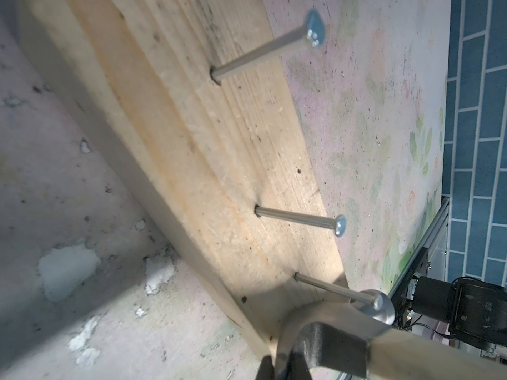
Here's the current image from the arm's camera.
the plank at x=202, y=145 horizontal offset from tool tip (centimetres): left by 3.0
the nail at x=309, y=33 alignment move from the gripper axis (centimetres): right by 0.7; up by 10.0
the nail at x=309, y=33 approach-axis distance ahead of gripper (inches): 0.4
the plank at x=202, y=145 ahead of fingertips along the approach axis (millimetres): 31
